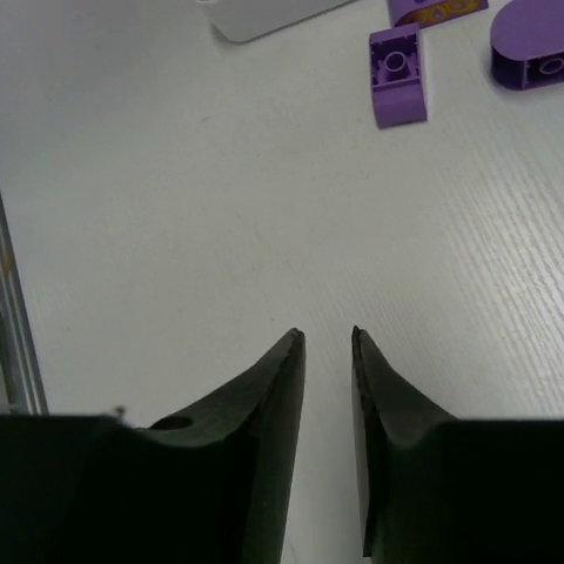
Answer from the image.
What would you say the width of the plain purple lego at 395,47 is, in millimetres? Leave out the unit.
30
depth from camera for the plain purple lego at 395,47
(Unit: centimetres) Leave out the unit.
28.7
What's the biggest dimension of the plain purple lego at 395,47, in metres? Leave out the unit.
0.058
